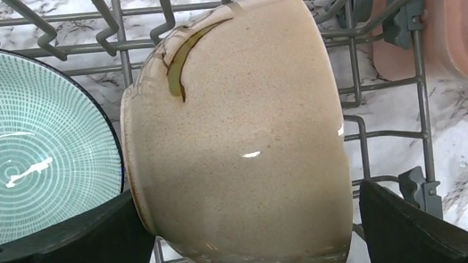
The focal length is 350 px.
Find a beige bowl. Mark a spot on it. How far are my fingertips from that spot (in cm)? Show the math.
Where the fingertips would meet: at (261, 188), depth ~ 14.9 cm
Beige bowl: at (248, 131), depth ~ 10.2 cm
Forward = object depth - fingertip depth = 10.2 - 14.9 = -4.7 cm
Right of the fingertips ~ -0.2 cm
Down from the fingertips ~ -2.3 cm
Straight-line distance = sqrt(forward**2 + right**2 + down**2) = sqrt((-4.7)**2 + (-0.2)**2 + (-2.3)**2) = 5.2 cm
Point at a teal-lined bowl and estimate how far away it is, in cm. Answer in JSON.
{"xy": [42, 149], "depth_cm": 17.9}
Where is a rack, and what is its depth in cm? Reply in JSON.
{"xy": [420, 85], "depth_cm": 18.0}
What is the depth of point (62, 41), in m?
0.22
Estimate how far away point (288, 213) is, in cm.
10.4
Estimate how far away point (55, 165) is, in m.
0.18
